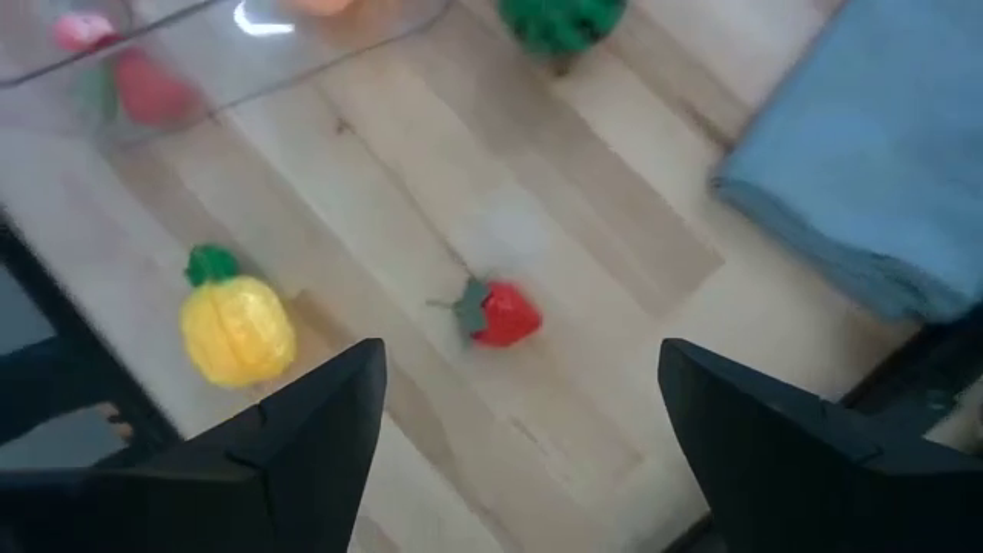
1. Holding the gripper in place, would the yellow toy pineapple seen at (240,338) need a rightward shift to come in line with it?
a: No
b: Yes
b
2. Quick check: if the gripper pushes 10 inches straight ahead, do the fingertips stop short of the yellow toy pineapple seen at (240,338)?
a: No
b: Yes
a
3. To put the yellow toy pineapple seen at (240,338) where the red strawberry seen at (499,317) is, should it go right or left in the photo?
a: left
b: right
b
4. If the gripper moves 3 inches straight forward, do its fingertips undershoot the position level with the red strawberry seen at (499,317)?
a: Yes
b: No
a
